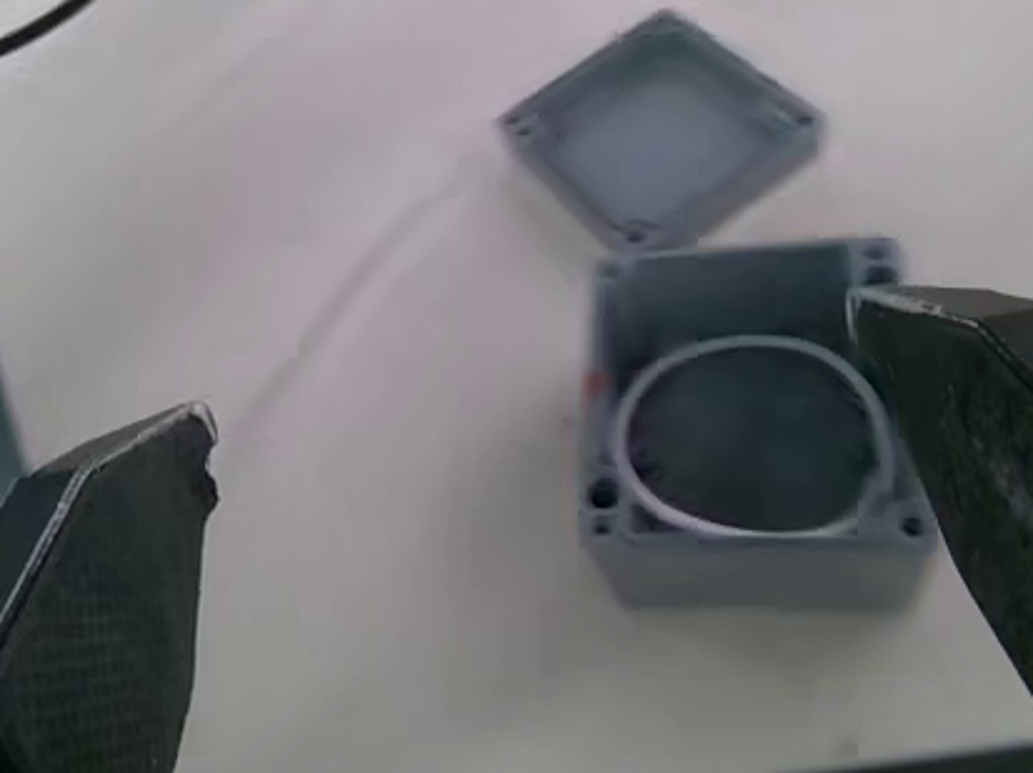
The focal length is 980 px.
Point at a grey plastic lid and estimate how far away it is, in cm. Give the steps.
Position in the image: (661, 136)
Endpoints: (566, 201), (753, 71)
Apparent size = √((753 - 566)² + (201 - 71)²) = 228 px
True size ≈ 7.2 cm
Depth = focal length × true size / apparent size = 980 × 7.2 / 228 = 30.9 cm
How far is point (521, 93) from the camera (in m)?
0.330
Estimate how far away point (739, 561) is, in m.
0.188
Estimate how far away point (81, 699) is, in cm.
7.1
